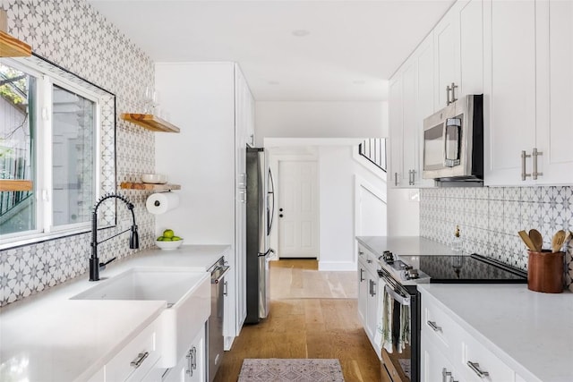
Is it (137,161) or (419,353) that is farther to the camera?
(137,161)

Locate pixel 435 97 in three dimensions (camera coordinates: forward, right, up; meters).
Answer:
(2.79, 1.00, 0.63)

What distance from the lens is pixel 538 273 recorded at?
1857mm

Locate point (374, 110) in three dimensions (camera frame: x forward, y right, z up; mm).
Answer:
(5203, 1107, 1011)

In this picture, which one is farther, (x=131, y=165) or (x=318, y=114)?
(x=318, y=114)

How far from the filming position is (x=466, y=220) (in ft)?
9.95

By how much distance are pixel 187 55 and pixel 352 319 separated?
3.01m

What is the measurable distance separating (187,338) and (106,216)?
1.23 meters

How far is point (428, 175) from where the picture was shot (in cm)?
268

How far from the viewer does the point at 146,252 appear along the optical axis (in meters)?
3.21

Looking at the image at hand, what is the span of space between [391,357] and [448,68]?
1.81 metres

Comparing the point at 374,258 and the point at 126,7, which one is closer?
the point at 126,7

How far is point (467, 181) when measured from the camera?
224 cm

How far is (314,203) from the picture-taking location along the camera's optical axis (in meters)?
8.00

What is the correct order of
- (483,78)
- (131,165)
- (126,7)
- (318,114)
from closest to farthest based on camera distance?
(483,78)
(126,7)
(131,165)
(318,114)

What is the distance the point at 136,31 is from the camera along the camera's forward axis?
9.59ft

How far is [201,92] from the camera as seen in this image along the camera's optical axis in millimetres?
3576

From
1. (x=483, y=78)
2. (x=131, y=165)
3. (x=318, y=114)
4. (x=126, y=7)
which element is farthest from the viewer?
(x=318, y=114)

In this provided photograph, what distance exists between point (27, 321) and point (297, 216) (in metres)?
6.63

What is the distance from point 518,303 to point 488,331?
1.39 ft

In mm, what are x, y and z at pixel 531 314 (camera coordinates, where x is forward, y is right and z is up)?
(1547, 914, -461)

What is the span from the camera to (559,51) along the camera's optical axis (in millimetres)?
1477

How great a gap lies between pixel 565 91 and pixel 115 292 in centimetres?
229
